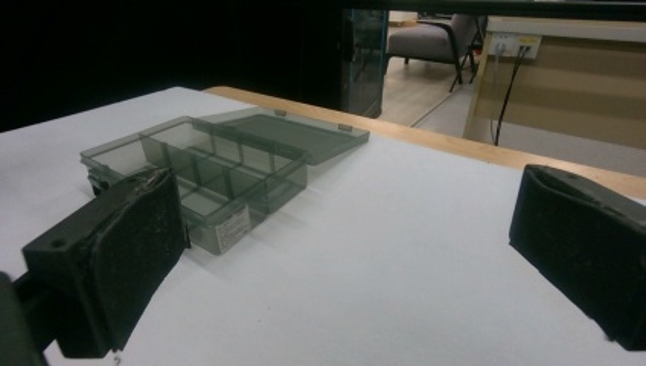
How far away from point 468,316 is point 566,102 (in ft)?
4.493

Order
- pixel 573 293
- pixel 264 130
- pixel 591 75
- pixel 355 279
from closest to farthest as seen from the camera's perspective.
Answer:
1. pixel 573 293
2. pixel 355 279
3. pixel 264 130
4. pixel 591 75

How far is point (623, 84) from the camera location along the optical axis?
1.112 meters

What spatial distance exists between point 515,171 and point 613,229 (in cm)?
35.2

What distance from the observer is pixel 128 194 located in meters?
0.070

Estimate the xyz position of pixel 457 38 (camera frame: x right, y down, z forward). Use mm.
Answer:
(1252, -1330, 3048)

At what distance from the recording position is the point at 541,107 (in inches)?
50.99

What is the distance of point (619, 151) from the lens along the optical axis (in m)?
1.175

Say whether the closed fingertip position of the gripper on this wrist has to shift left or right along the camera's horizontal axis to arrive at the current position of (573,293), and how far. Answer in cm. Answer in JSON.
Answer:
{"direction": "right", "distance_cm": 4.4}

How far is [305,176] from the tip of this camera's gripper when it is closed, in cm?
23.0

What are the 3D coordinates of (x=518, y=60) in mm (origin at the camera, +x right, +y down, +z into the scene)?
(767, -478, 1285)

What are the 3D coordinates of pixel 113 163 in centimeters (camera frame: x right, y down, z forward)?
(-22.7, -2.0, 35.7)

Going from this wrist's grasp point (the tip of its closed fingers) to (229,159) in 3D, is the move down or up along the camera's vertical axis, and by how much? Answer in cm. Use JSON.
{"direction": "up", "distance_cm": 3.5}

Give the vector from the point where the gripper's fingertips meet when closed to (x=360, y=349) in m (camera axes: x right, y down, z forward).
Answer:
(0.014, 0.093, 0.084)

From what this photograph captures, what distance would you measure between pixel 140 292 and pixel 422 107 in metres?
2.726

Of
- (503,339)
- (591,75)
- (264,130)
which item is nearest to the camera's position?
(503,339)

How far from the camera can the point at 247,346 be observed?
19.9 centimetres

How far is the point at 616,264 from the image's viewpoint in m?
0.061

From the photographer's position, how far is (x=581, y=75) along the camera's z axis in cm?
117.5

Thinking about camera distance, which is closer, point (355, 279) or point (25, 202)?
point (355, 279)

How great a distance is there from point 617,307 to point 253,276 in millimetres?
219

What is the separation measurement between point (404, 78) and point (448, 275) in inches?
134.66

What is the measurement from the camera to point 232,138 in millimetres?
393

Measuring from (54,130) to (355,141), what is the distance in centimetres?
46.3

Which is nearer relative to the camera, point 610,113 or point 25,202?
point 25,202

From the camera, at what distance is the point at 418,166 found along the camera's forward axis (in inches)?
15.19

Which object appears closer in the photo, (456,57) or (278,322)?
(278,322)
